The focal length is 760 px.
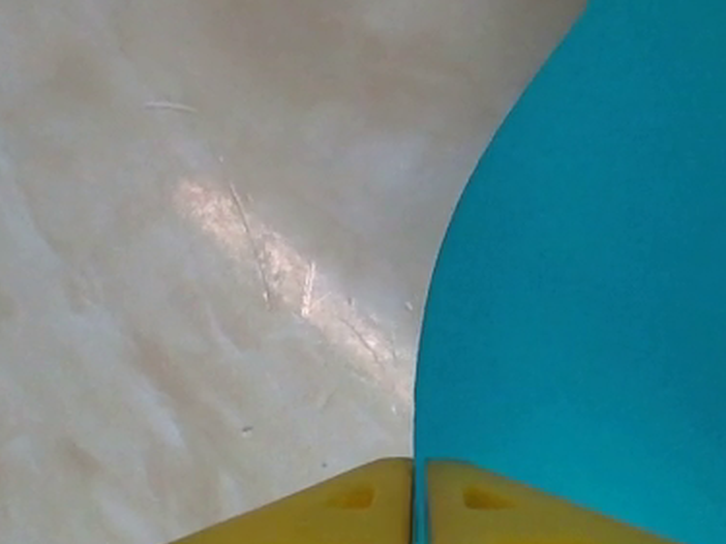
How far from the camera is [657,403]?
0.380 feet

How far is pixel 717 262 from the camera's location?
0.11m

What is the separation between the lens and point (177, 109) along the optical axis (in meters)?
0.14

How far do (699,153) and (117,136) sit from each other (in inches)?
4.17

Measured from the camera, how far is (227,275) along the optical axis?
146 mm

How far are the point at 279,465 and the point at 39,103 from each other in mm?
86

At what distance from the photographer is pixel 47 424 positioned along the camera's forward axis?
0.17 m

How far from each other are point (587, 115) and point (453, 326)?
41 mm

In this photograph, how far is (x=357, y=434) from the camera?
0.14 meters

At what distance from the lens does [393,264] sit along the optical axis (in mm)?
134

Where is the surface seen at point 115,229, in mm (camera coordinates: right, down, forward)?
(-49, -9, 153)

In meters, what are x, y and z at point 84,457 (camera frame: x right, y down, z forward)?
(-0.058, 0.039, 0.167)

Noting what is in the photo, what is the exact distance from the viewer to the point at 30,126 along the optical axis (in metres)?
0.16

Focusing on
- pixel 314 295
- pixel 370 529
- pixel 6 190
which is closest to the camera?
pixel 370 529

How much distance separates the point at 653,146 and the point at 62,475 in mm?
137

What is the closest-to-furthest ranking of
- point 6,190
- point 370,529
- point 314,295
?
point 370,529 → point 314,295 → point 6,190

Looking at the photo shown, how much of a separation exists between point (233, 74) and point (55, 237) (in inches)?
2.07

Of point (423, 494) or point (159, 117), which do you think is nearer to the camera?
point (423, 494)

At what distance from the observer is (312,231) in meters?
0.14

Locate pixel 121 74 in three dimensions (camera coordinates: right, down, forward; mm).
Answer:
(-46, -38, 146)

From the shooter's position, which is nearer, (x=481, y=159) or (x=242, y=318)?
(x=481, y=159)

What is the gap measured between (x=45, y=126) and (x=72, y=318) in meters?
0.04

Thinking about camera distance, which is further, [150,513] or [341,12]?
[150,513]
